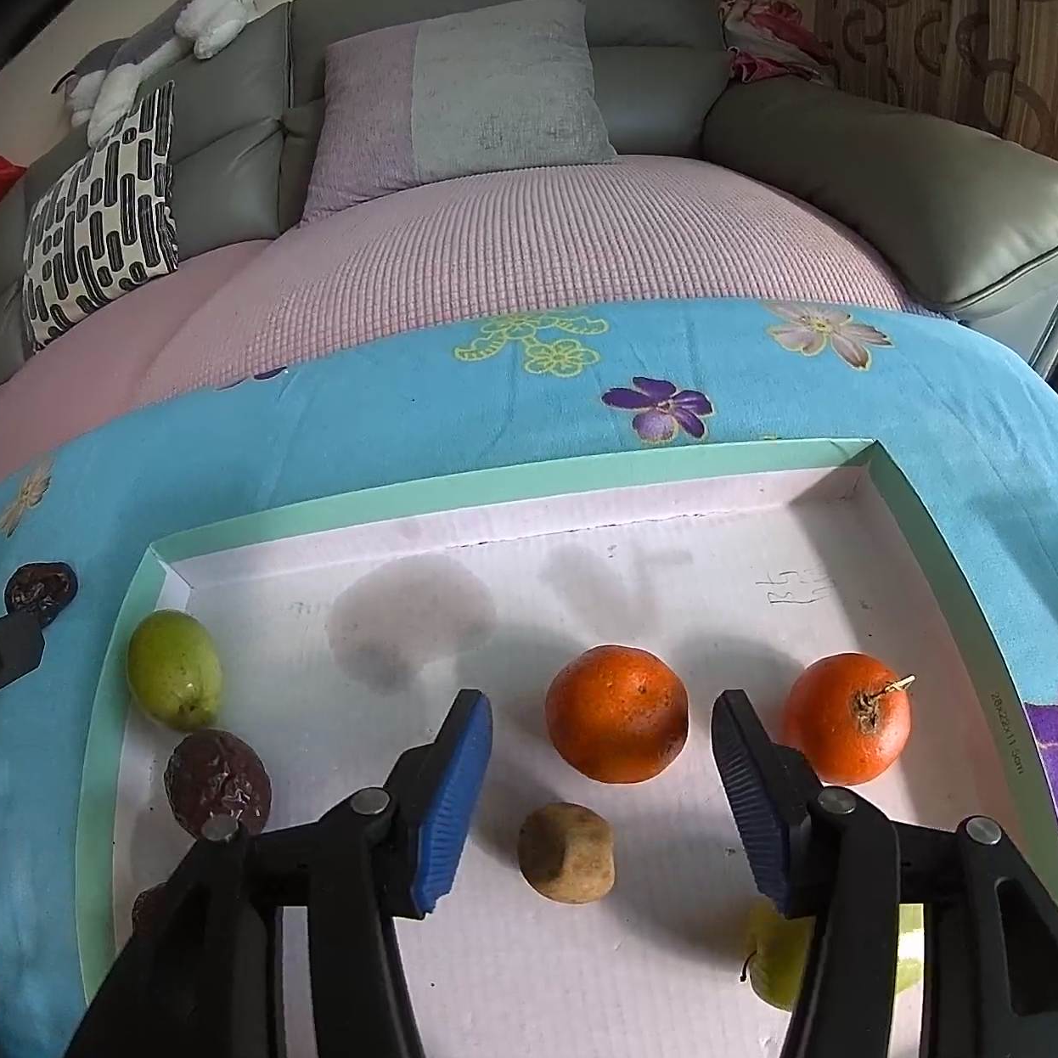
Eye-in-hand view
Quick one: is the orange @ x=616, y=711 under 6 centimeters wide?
yes
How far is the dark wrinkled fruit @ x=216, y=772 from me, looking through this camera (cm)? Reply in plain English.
10.5 centimeters.
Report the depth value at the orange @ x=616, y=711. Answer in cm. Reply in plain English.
Approximately 11.6 centimeters.
